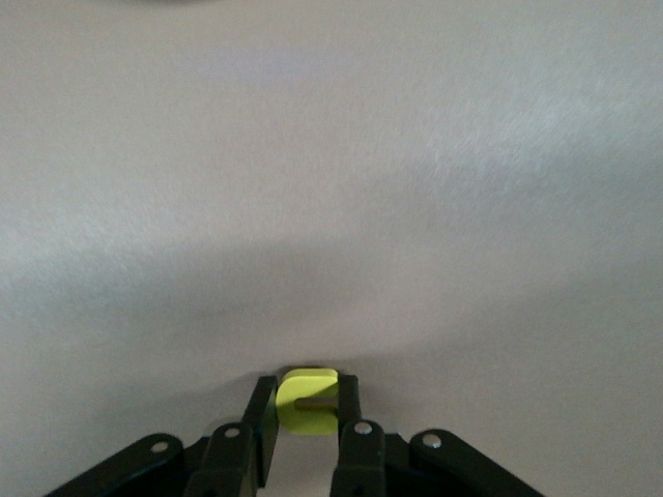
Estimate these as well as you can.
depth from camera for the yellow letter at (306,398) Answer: about 15.0 cm
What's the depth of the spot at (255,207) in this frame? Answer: about 15.9 cm
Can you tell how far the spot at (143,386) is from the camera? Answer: about 16.6 cm
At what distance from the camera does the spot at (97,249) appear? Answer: about 16.1 cm
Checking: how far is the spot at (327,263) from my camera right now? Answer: about 16.1 cm
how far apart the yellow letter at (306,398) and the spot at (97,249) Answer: about 10.3 cm
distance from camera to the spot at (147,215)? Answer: about 16.0 cm
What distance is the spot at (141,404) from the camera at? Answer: about 16.7 cm
